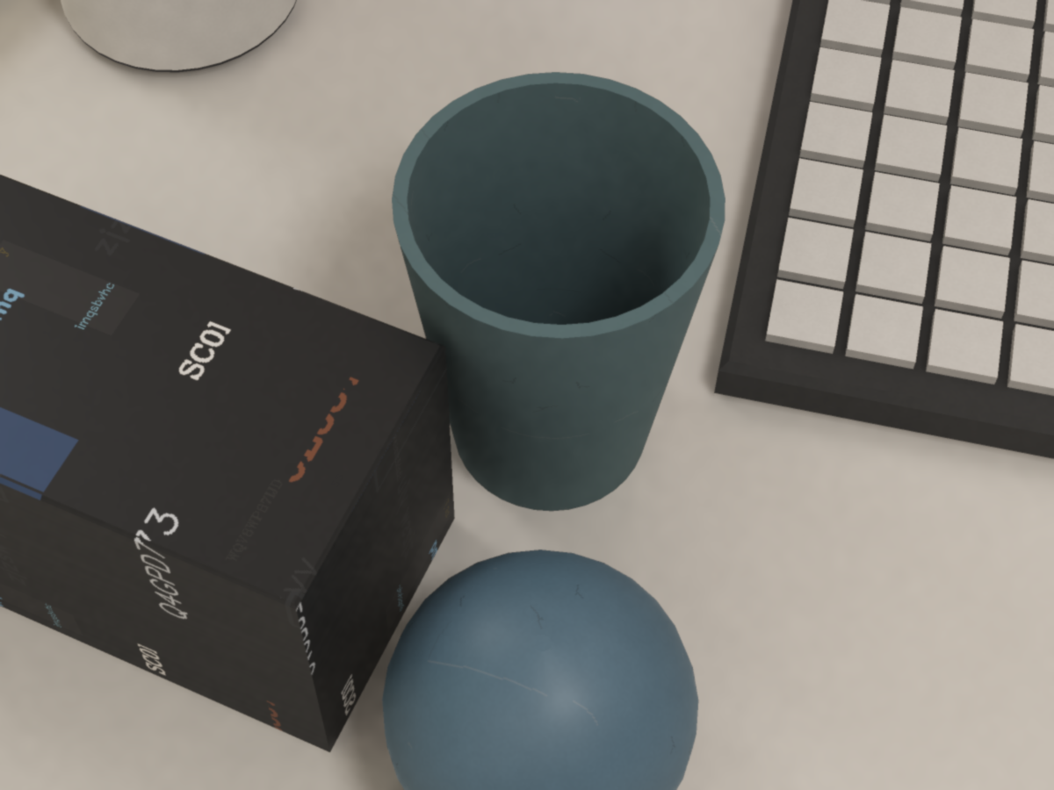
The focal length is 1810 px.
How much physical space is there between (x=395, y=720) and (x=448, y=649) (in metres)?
0.019

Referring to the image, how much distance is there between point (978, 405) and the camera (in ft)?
1.375

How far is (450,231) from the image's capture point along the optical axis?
15.29 inches

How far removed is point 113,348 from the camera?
0.353m

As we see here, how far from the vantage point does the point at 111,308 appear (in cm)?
35.8

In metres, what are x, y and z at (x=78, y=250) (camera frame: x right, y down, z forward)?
(-0.091, -0.029, 0.365)

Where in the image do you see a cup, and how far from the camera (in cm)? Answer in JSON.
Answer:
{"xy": [556, 248], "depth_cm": 41.1}

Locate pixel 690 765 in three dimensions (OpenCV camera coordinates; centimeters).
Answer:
(3.5, 8.0, 38.8)

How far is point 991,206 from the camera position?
44.6 centimetres

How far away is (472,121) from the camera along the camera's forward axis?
0.372m

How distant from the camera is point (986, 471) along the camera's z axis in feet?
1.398

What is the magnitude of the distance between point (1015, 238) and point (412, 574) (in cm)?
17.1

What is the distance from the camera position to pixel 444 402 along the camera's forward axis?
371mm

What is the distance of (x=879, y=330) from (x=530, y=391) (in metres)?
0.106

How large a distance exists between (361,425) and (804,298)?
133 millimetres

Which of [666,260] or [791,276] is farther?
[791,276]

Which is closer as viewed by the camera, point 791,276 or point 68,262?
point 68,262

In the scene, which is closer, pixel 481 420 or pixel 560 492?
pixel 481 420
